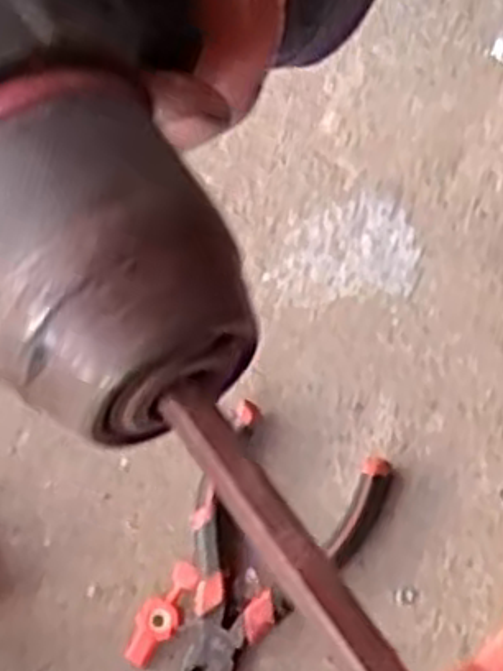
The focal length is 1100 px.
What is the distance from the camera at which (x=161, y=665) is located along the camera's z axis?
1.518 ft

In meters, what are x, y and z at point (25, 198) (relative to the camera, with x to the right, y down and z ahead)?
(-0.028, -0.017, 0.141)

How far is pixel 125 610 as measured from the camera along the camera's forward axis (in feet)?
1.555

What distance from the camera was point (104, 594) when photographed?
47.7 centimetres

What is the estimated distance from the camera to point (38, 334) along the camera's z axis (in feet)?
0.461

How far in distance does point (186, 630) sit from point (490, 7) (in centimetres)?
31.9

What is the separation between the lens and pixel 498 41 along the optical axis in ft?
1.701

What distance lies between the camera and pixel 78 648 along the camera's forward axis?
1.551ft

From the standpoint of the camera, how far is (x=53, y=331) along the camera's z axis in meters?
0.139

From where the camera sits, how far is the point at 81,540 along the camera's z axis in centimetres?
48.8

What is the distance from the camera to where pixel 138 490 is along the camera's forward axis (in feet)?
1.605

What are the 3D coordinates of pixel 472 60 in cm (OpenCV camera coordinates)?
(10.4, -12.8, 52.1)

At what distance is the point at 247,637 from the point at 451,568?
0.301 ft

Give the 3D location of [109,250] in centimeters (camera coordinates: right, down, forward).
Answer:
(-1.8, -1.0, 13.9)

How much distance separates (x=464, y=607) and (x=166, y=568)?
0.130 m
